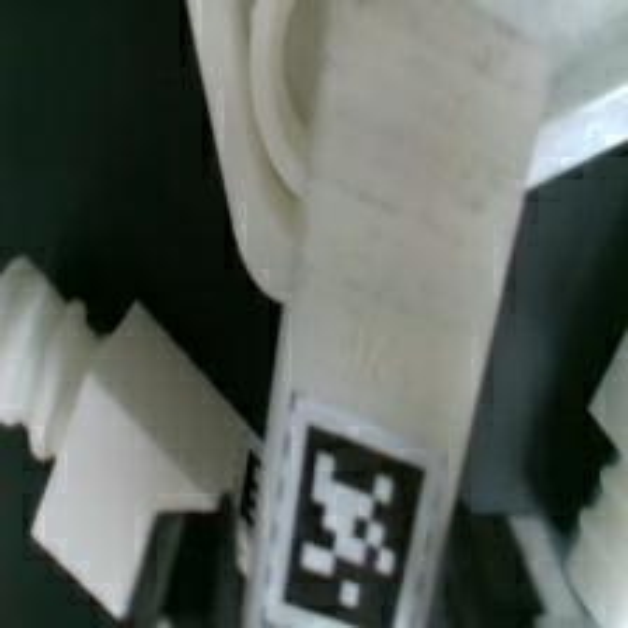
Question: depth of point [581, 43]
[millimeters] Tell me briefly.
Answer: I'd say 114 millimeters.

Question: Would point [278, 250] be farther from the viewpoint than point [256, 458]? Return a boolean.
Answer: False

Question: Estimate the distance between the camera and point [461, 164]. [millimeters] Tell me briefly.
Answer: Estimated at 63 millimeters.

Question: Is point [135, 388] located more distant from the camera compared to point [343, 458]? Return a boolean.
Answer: True

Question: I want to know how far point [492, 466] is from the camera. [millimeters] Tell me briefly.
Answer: It's about 142 millimeters away.

